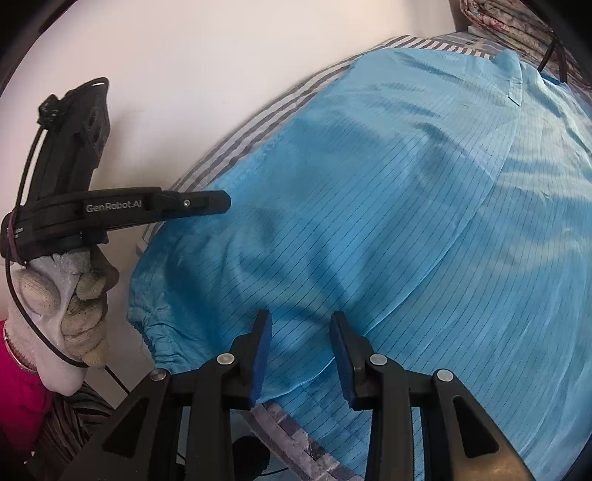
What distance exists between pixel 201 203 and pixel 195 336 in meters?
0.10

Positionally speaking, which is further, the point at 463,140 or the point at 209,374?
the point at 463,140

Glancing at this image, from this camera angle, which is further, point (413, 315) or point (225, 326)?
point (225, 326)

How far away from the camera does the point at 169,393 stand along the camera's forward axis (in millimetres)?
60

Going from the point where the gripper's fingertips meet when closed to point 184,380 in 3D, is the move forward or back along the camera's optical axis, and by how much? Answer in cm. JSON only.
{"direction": "back", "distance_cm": 6.0}

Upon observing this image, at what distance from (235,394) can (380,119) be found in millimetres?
241

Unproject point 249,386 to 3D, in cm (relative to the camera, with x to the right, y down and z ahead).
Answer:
(-1.5, 4.5, 6.8)

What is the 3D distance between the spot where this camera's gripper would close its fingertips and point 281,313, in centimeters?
1.0

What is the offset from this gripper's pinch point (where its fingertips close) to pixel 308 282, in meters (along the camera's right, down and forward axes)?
(0.007, -0.020, 0.008)

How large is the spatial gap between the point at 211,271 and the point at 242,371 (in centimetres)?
9.4

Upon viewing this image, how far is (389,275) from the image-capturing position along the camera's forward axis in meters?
0.12

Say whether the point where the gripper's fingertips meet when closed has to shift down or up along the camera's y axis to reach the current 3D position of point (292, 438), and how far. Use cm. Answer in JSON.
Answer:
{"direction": "down", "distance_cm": 7.4}

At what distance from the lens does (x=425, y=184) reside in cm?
14.2

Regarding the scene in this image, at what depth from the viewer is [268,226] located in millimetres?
159

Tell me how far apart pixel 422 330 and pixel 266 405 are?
4.07 inches

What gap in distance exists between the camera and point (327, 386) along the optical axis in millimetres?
114

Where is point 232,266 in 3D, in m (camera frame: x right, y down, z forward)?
(-0.042, 0.008, 0.151)

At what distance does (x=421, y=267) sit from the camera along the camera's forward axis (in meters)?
0.12

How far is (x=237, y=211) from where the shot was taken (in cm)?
18.0

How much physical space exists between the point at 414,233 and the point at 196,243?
15.9cm

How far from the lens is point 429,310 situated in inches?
4.32

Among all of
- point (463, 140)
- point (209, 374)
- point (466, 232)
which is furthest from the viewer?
point (463, 140)

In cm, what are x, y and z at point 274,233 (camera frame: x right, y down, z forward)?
(-1.4, -1.5, 15.4)

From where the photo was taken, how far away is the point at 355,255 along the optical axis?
0.14 meters

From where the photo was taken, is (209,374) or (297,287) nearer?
(209,374)

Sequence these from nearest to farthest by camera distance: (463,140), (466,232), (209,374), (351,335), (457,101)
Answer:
(209,374) < (351,335) < (466,232) < (463,140) < (457,101)

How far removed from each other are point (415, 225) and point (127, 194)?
191 millimetres
